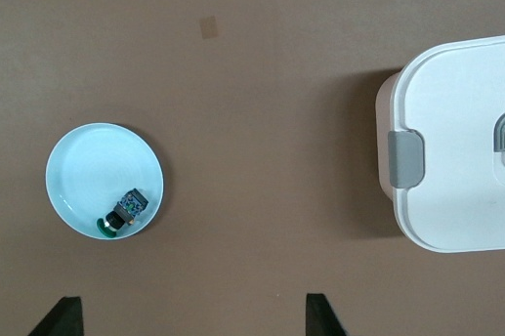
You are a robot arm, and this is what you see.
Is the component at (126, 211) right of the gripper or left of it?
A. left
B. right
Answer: A
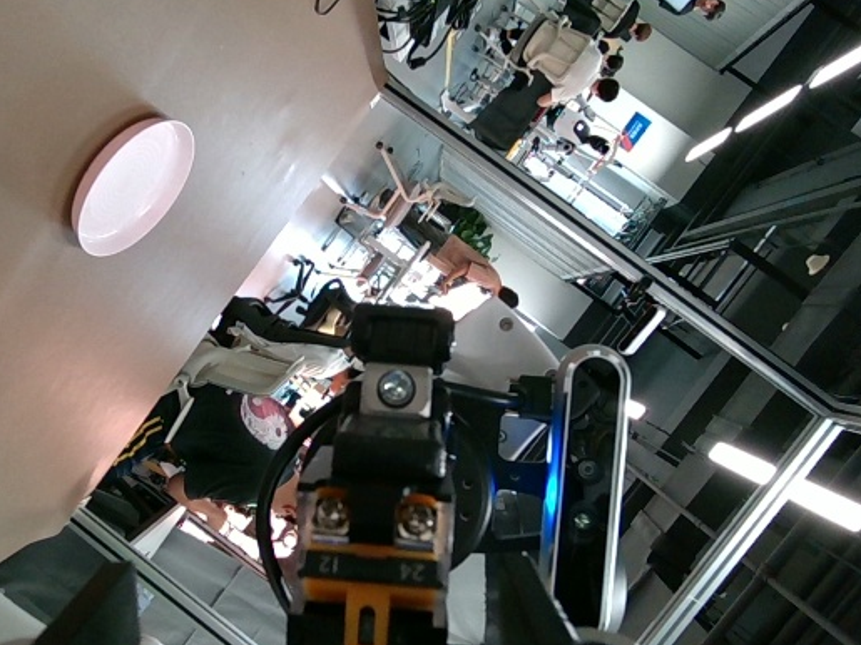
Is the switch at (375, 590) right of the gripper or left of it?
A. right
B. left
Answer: A
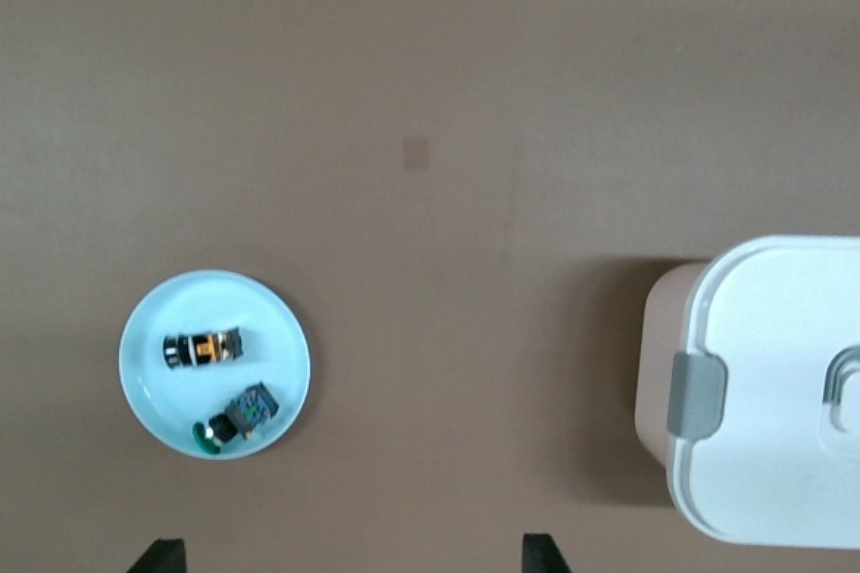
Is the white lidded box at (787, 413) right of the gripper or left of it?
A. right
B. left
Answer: A
